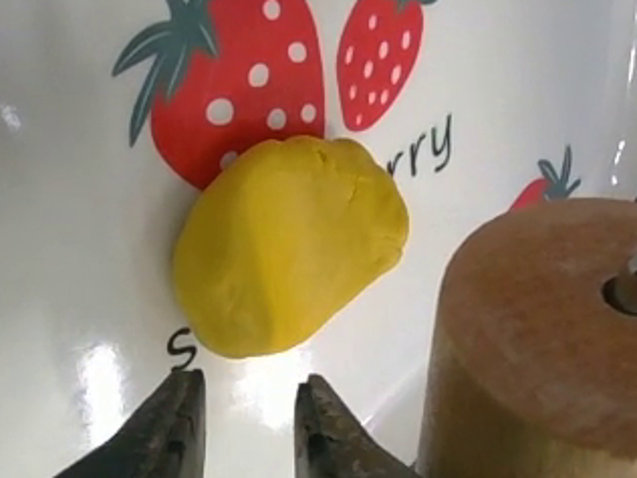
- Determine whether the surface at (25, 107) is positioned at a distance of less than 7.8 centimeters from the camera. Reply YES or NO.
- NO
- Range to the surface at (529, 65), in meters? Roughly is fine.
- I'd say 0.27 meters.
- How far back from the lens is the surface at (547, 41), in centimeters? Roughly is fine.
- 27 centimeters or so.
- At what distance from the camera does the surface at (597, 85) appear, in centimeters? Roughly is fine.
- Close to 31 centimeters.
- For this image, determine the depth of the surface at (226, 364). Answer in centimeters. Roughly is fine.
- 21 centimeters from the camera.
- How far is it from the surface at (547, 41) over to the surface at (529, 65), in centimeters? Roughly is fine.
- I'd say 1 centimeter.
